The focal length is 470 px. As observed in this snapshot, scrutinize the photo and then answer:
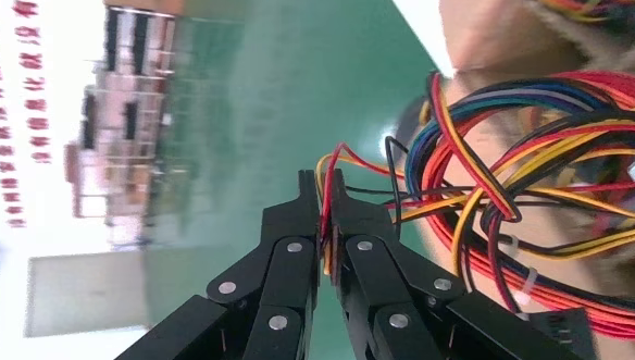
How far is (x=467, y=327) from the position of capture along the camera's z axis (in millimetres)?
100

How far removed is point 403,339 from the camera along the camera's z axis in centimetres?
9.1

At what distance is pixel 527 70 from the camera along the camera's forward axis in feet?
1.322

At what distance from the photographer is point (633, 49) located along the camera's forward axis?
0.933 feet

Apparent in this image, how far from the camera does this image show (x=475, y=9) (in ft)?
1.237

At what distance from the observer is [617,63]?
0.947ft

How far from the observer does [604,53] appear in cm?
29.7

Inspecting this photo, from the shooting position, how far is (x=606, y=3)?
292 mm

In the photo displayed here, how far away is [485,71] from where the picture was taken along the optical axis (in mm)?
395
